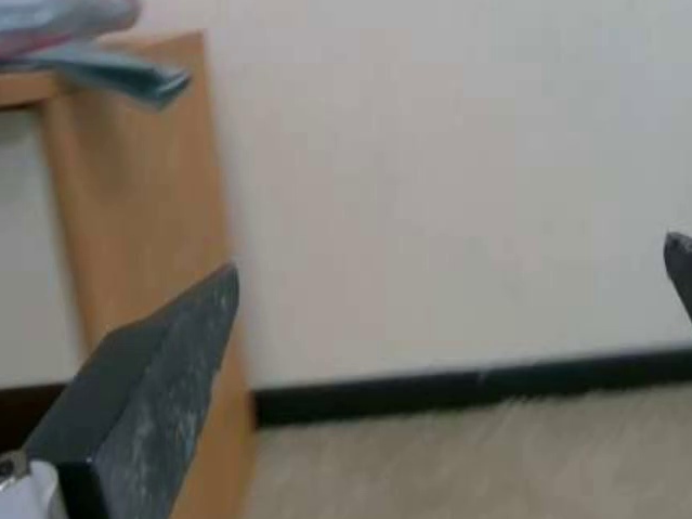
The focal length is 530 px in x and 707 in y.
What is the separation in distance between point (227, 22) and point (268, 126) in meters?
0.112

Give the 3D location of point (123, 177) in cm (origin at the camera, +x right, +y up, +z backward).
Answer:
(-17.8, 5.1, -45.0)

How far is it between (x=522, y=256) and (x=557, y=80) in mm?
204

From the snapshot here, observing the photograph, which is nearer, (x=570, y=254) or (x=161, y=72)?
(x=161, y=72)

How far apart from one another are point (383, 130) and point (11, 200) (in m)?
0.460

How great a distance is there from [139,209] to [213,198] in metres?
0.198

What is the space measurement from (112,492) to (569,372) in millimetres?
869

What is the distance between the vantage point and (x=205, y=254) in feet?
2.057

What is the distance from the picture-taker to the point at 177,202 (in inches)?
21.83

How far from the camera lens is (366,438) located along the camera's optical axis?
832 mm

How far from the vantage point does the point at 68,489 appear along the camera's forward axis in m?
0.080

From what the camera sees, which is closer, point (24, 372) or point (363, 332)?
point (24, 372)

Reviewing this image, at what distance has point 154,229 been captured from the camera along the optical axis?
0.501 metres

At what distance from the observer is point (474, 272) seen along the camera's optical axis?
2.613 feet

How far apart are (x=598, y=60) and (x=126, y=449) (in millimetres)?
765

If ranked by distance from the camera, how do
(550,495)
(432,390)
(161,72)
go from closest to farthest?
(161,72) → (550,495) → (432,390)

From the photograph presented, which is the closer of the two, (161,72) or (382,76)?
(161,72)

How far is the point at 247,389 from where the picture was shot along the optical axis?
2.539ft

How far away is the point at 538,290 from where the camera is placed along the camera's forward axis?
2.639 feet

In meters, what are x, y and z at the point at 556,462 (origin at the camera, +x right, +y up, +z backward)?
(0.302, -0.219, -0.742)

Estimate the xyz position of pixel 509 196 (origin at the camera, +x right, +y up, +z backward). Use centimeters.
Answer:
(24.3, 7.0, -76.1)

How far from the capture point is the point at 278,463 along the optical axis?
81.1cm

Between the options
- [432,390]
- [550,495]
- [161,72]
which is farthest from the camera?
[432,390]
